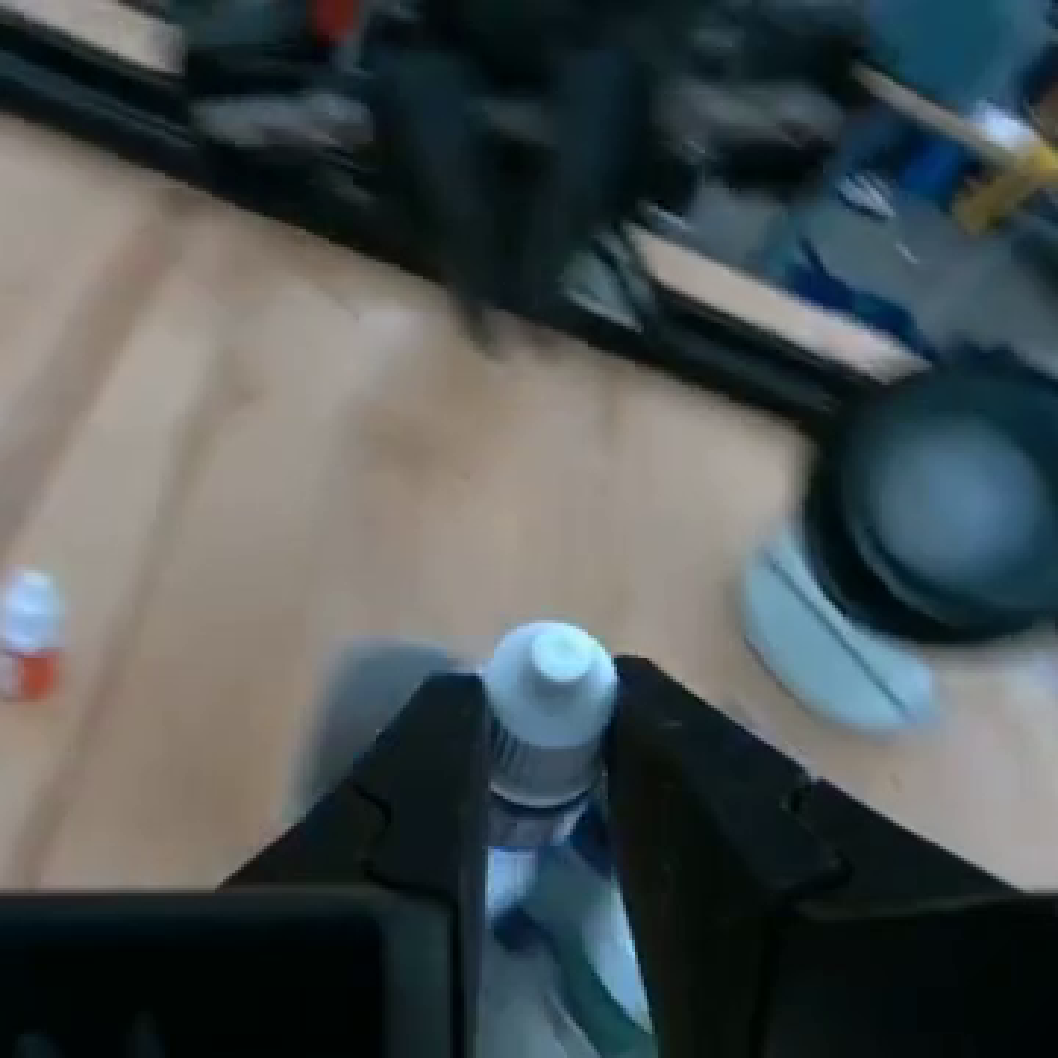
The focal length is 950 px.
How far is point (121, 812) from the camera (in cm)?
27.7
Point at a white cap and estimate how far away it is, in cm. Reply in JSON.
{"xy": [548, 674], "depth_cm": 9.8}
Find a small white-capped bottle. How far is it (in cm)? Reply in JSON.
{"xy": [30, 598], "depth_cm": 26.4}
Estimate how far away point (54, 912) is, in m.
0.036
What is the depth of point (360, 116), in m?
0.241
